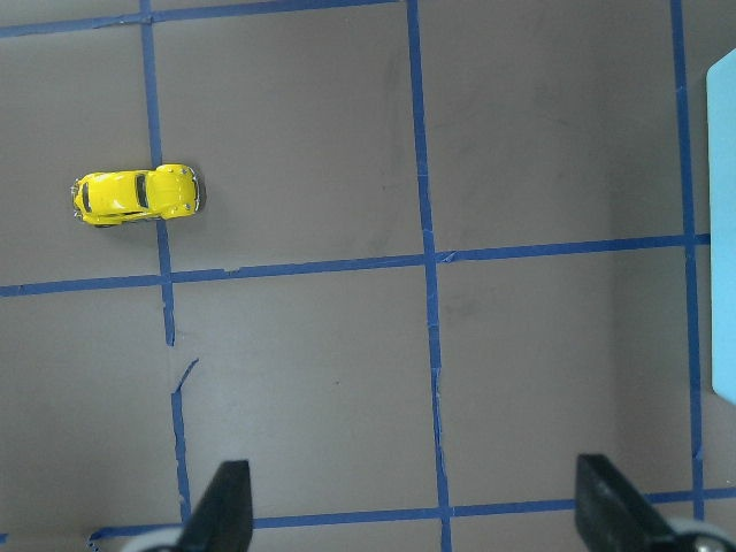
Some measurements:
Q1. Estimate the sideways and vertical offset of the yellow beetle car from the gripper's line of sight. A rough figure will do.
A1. 223 millimeters to the left, 99 millimeters up

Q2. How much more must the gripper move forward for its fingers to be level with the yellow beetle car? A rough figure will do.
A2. Roughly 310 millimeters

